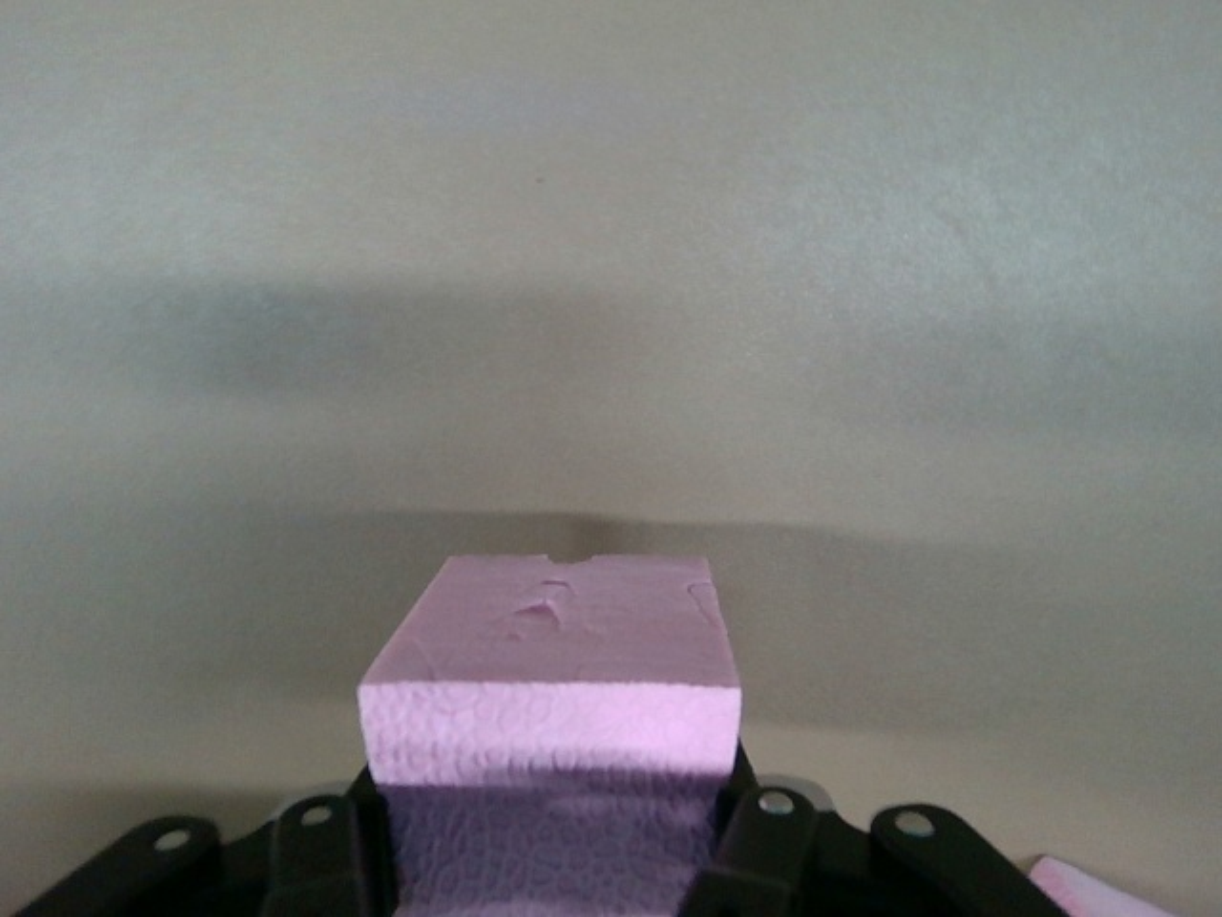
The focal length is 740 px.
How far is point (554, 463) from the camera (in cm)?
21.8
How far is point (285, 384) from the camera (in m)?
0.216
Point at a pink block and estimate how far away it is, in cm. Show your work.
Location: (554, 705)
Edge pixels: (365, 736), (736, 736)
Size in the image = 736 - 365 = 371 px
True size ~ 5.8 cm
Depth = focal length * true size / size in the image = 740 * 5.8 / 371 = 11.6 cm
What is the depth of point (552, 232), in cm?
20.3
